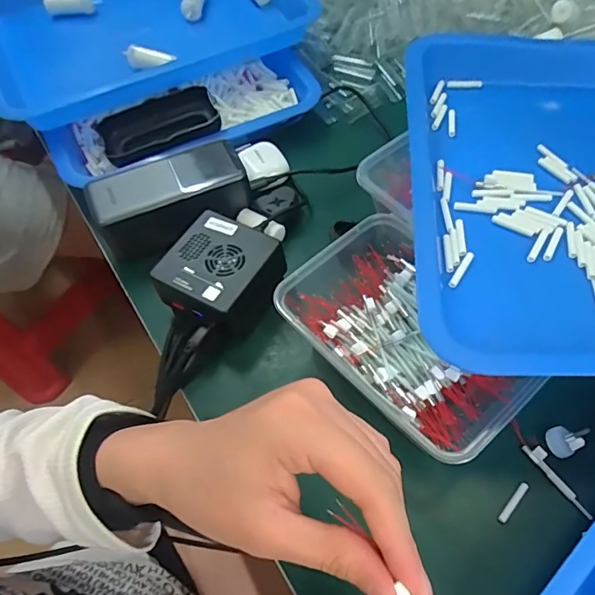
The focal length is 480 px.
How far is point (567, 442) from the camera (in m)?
0.317
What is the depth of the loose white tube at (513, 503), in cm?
31.9
